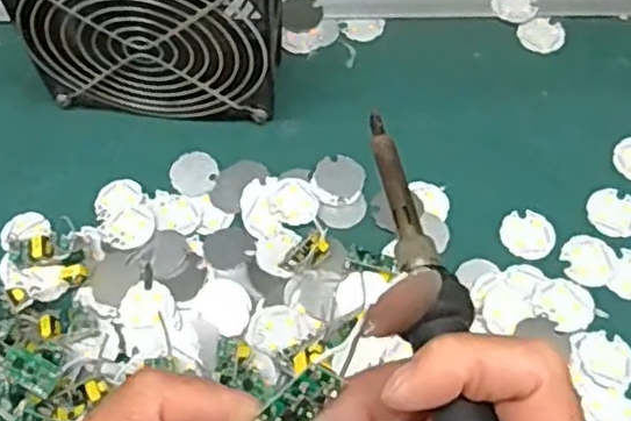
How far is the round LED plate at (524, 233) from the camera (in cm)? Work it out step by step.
Edge pixels: (499, 236), (555, 236)
Actual size ≈ 2.7 cm
Size in pixels = 555 − 499 = 56 px
Focal length ≈ 750 px
Distance from the camera = focal length × actual size ÷ size in pixels = 750 × 2.7 ÷ 56 = 36.2 cm
